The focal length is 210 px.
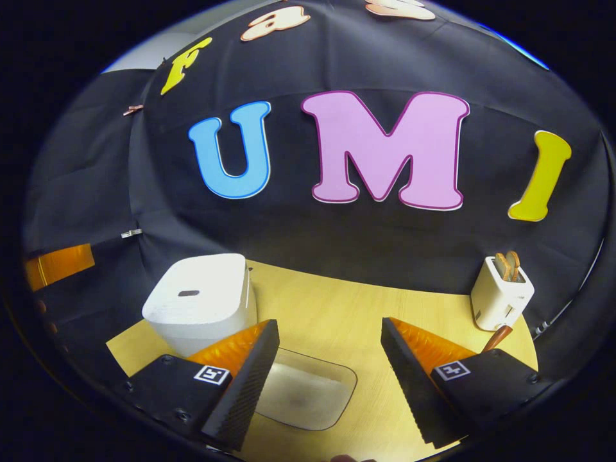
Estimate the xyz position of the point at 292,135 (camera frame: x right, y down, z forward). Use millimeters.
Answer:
(-40, -255, 437)

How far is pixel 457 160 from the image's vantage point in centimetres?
33.0

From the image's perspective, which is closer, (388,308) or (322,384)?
(322,384)

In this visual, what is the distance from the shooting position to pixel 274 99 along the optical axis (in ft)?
1.302

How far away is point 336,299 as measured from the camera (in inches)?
23.43

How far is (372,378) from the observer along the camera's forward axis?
0.311m

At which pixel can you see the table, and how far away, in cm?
(321, 308), 56.3 cm

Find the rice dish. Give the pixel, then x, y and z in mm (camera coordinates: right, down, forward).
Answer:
[308, 391], at (-7, 363, 293)

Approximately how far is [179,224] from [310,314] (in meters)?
0.654

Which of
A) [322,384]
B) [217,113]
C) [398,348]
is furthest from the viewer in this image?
[217,113]

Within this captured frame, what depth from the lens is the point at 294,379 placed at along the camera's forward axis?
0.325 metres

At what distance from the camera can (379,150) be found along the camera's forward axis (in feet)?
1.268

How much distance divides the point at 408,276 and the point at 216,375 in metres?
0.609

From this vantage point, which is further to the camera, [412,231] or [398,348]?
[412,231]

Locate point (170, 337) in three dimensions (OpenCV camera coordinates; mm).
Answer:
(-278, 232, 287)

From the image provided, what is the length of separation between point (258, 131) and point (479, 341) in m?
0.840

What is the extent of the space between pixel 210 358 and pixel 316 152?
0.462m

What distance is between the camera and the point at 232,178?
56.4 centimetres

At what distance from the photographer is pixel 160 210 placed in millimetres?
713
